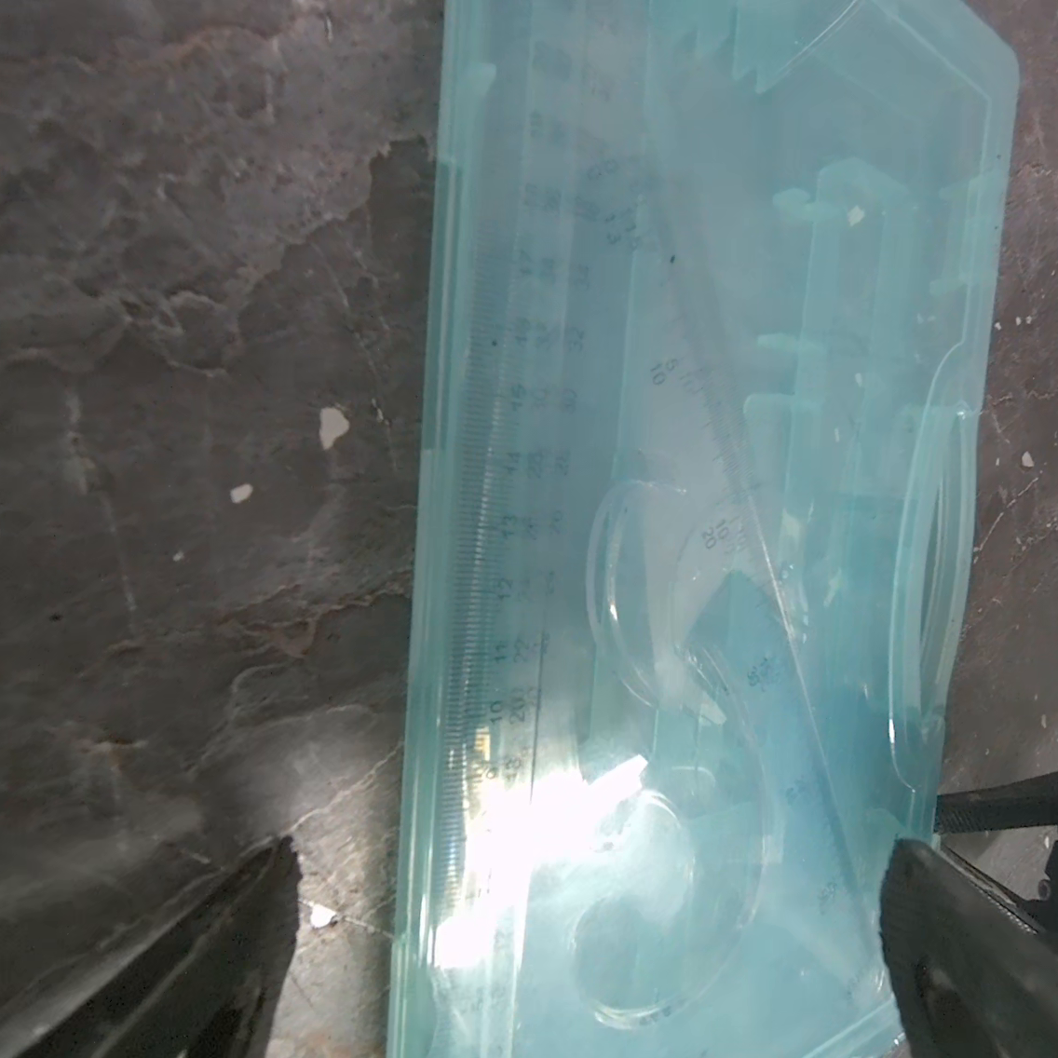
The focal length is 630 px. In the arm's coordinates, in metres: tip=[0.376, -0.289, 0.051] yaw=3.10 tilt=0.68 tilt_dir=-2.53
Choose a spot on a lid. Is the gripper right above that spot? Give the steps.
Lid: pixel (726, 176)
Spot straight below the gripper: (504, 803)
Error right in the picture ≈ 0.051 m
Error up in the picture ≈ 0.118 m
Picture right, in the arm's axes = (cos(yaw), sin(yaw)) = (cos(3.10), sin(3.10)) = (-0.999, 0.042)
Picture up, in the arm's axes = (-sin(yaw), cos(yaw)) = (-0.042, -0.999)
Move = error right × picture right + error up × picture up = 0.051 × (-0.999, 0.042) + 0.118 × (-0.042, -0.999) = (-0.056, -0.116) m
New position = tip + move = (0.376, -0.289) + (-0.056, -0.116) = (0.320, -0.405) m
Length of the move = √((-0.056)² + (-0.116)²) = 0.129 m
Lined up (within 0.02 m)? 0.129 ≥ 0.02, so no
